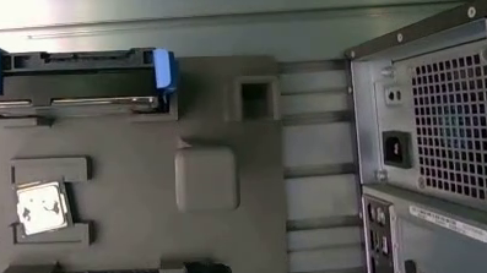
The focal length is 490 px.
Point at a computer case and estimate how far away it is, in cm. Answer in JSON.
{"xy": [455, 170], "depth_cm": 26.2}
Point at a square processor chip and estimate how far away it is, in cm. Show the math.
Pixel: (39, 209)
Opposite edges: (38, 182), (47, 232)
Span in the image = sqrt((47 - 38)^2 + (232 - 182)^2) = 51 px
True span ≈ 3.6 cm
Depth = focal length * true span / span in the image = 490 * 3.6 / 51 = 34.6 cm
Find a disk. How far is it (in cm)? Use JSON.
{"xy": [44, 81], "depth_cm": 21.1}
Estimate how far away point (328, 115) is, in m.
0.369
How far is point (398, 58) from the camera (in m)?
0.317
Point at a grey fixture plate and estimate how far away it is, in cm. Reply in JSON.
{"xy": [138, 219], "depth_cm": 35.6}
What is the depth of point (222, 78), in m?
0.363
